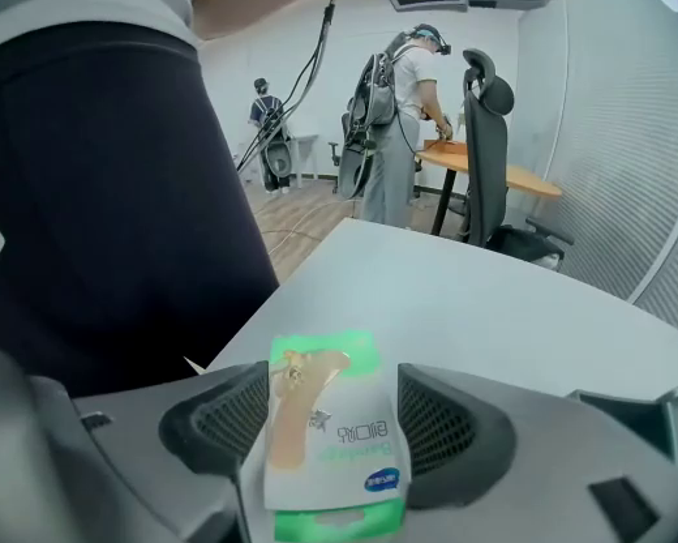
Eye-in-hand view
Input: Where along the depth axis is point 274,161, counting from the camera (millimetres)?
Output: 2427 mm.
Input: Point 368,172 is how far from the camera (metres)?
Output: 1.079 m.
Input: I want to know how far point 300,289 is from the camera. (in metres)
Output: 0.206 m.
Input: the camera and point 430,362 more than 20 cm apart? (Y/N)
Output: N.
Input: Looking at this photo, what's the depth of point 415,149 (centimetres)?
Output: 103.3 cm.
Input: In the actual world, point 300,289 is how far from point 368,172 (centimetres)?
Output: 107.8 cm.
